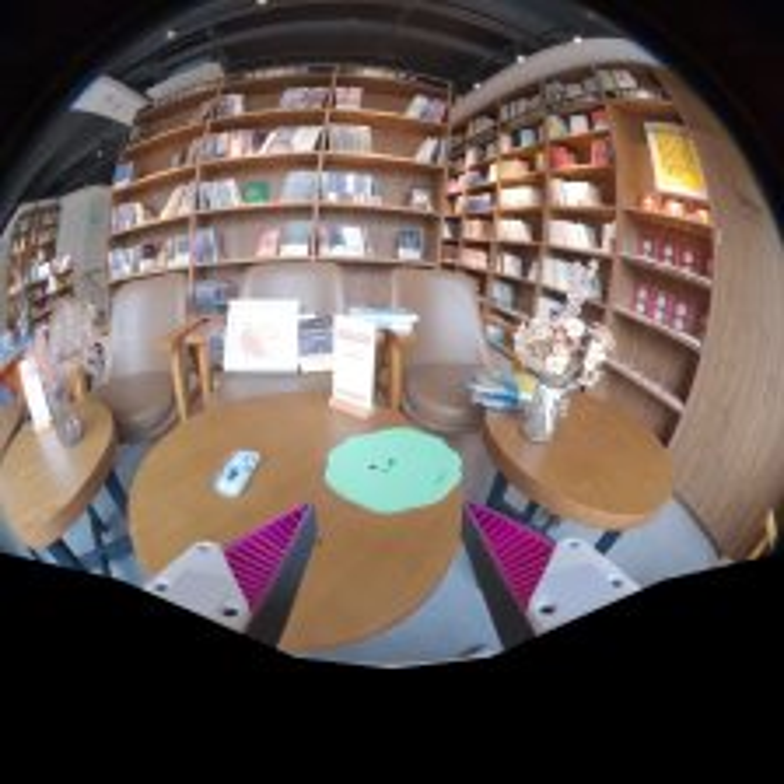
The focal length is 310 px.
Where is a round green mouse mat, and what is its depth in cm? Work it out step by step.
Pixel: (393, 467)
Edge pixels: (327, 470), (460, 470)
Apparent size = 460 - 327 = 133 px
Actual size ~ 24.0 cm
Depth = focal length * actual size / apparent size = 310 * 24.0 / 133 = 55.9 cm
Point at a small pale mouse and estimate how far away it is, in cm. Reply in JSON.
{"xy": [236, 470], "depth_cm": 45.6}
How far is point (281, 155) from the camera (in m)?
1.46
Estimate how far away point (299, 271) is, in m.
1.19
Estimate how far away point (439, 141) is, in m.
1.66
